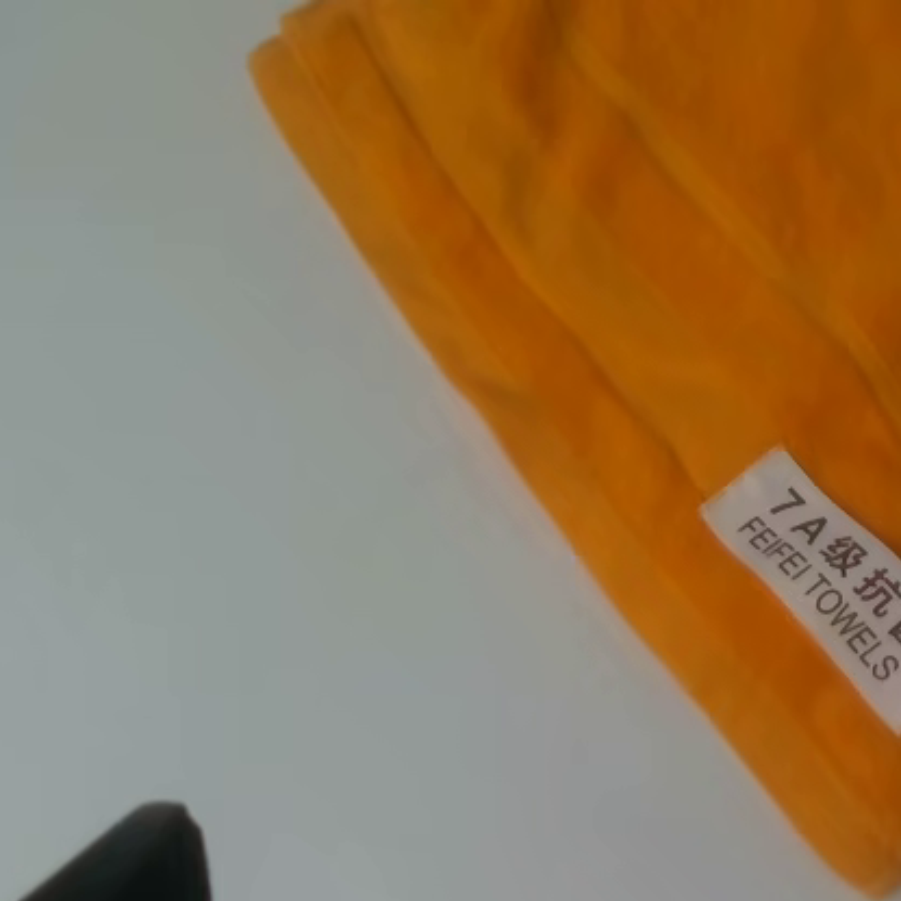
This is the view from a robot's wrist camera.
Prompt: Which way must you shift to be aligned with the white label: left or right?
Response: Right

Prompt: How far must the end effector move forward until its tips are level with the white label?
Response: 0.206 meters

